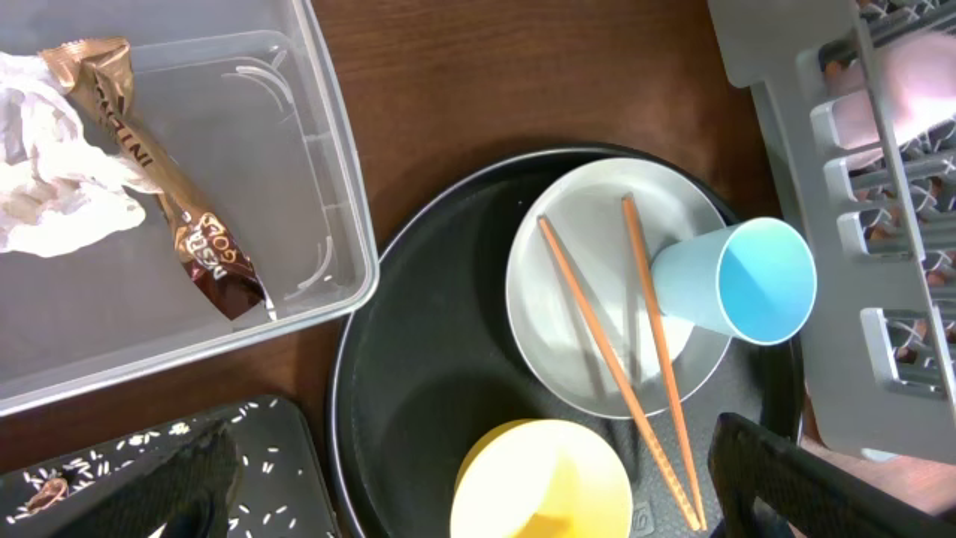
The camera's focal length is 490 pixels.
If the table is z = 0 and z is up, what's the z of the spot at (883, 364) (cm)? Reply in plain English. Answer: It's 6.2 centimetres up.
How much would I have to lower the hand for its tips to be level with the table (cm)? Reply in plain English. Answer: The drop is 24.4 centimetres.
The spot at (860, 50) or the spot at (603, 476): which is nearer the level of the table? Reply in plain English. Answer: The spot at (603, 476) is lower.
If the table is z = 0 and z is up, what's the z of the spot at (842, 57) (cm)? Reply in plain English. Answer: Its height is 8.2 centimetres.
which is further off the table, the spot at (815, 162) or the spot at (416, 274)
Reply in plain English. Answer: It's the spot at (815, 162).
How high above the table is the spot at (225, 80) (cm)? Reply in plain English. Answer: Its height is 0.0 centimetres.
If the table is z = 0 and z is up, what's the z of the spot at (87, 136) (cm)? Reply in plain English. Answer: Its height is 4.7 centimetres.
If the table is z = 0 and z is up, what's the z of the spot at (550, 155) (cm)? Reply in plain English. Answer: Its height is 1.7 centimetres.
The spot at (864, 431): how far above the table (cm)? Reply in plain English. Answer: It's 4.1 centimetres up.
